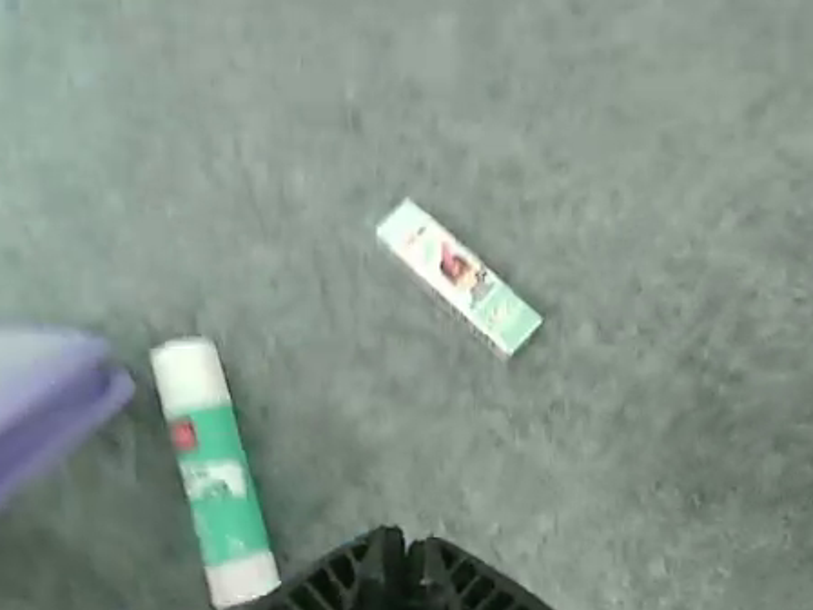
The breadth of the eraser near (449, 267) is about 19 mm.
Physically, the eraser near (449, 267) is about 65 mm in length.
